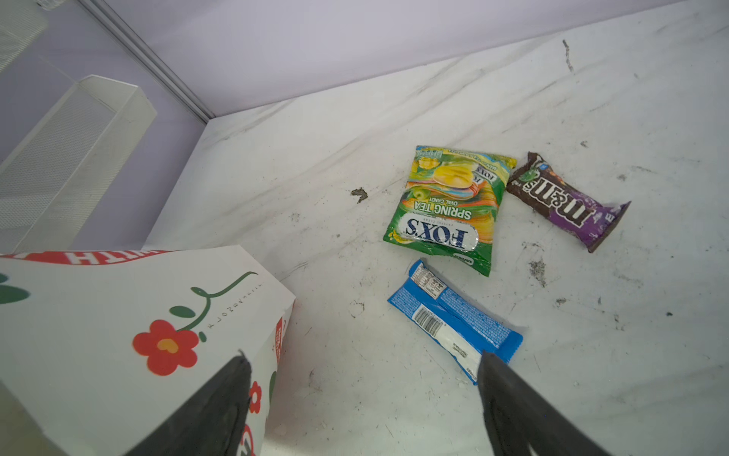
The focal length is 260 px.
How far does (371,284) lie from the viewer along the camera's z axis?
0.34 metres

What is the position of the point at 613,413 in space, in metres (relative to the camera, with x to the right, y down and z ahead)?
(0.213, 0.152, 0.215)

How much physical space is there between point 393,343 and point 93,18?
852 millimetres

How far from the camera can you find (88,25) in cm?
54.0

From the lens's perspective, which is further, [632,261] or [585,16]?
[585,16]

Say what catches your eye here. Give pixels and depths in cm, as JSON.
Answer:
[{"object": "green-yellow packet", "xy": [445, 209], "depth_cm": 31.9}, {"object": "blue bar wrapper", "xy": [445, 315], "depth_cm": 28.1}]

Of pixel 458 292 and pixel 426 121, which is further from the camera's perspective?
pixel 426 121

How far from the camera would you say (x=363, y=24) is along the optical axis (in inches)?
19.14

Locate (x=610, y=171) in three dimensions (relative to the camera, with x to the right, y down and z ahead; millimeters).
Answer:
(291, -53, 297)

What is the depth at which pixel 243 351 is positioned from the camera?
0.22 m

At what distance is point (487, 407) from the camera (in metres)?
0.09

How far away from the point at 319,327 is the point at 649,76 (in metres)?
0.53

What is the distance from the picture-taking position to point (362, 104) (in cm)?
51.7

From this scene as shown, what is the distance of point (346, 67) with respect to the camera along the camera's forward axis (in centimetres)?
56.2

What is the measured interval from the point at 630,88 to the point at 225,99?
0.83 metres

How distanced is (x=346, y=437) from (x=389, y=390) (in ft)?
0.21

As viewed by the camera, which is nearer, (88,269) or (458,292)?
(88,269)

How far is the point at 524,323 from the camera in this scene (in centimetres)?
26.5
